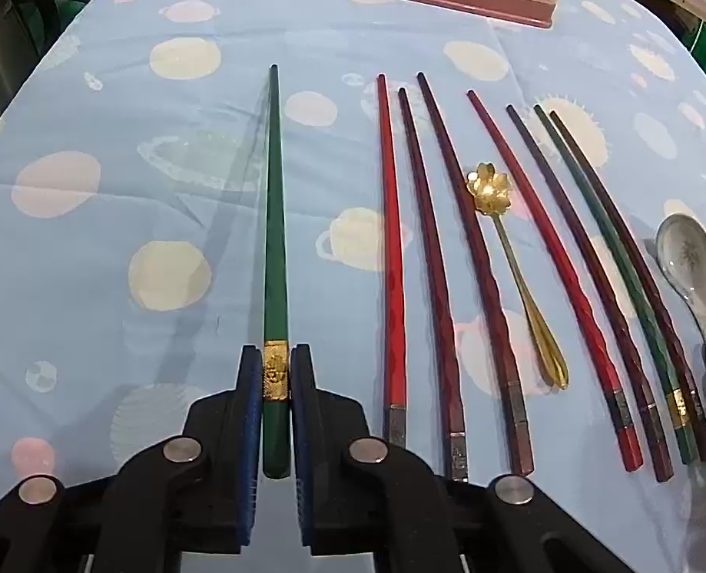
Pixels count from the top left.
**The spot at pixel column 577, row 547 nearer to the lens than the spot at pixel column 447, row 242? Yes or no?**
yes

**How far are the spot at pixel column 316, row 481 and the spot at pixel column 577, row 547 from each other? A rough figure will do.**
roughly 43 millimetres

**For the log: distance between the spot at pixel column 458, row 507 and the spot at pixel column 242, row 485? A rough figure will do.**
Best guess: 35 millimetres.

**Work out how far the spot at pixel column 458, row 507 is from the camera's viewpoint. A rough figure will do.**
Close to 70 millimetres.

**distance camera the spot at pixel column 316, row 481
A rough figure will do.**
About 73 millimetres.

